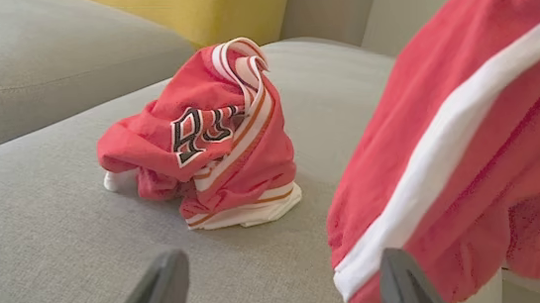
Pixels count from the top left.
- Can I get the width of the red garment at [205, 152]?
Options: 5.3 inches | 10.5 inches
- 5.3 inches
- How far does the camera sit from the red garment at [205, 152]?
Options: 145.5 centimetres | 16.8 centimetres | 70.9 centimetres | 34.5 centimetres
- 34.5 centimetres
